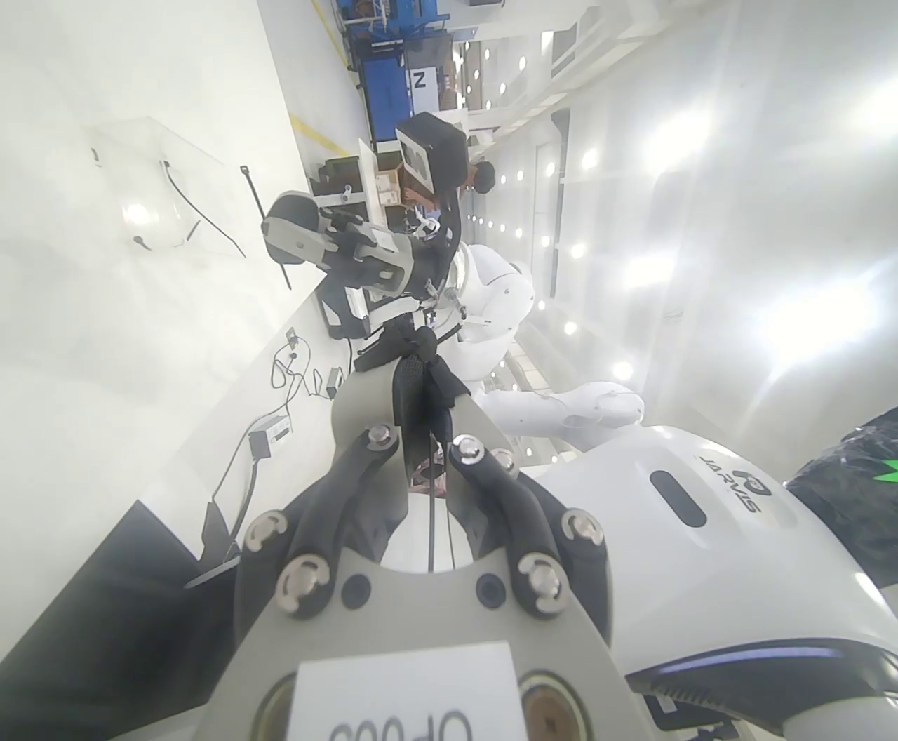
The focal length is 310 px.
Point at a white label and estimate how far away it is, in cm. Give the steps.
Pixel: (457, 693)
Endpoints: (295, 691), (518, 691)
Apparent span = 518 − 295 = 223 px
Real span ≈ 3.3 cm
Depth = focal length × real span / apparent span = 310 × 3.3 / 223 = 4.6 cm
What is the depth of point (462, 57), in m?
5.267
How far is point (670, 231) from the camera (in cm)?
390.0
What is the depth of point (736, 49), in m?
3.118
